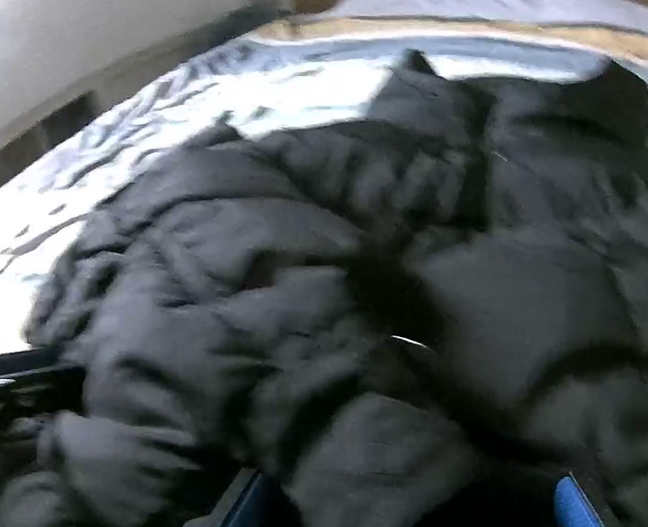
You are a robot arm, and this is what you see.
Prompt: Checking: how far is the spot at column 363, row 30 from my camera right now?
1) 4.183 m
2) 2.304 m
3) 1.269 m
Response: 3

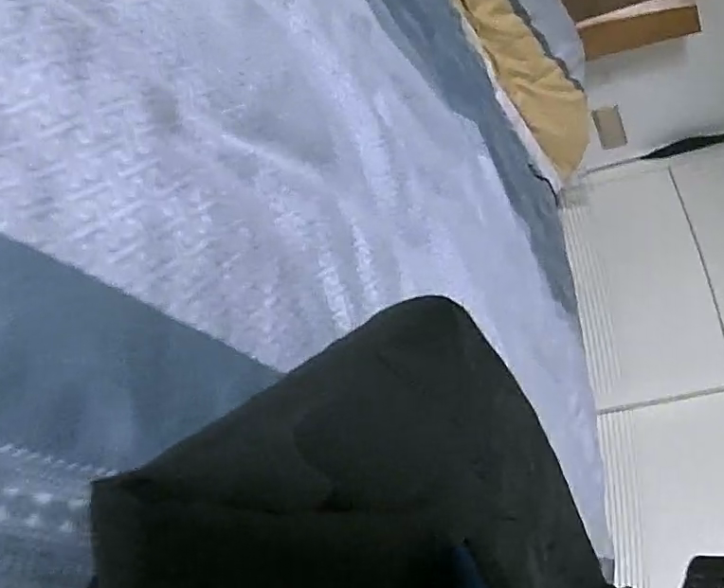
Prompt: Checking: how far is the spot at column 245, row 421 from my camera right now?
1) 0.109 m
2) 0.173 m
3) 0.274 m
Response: 1

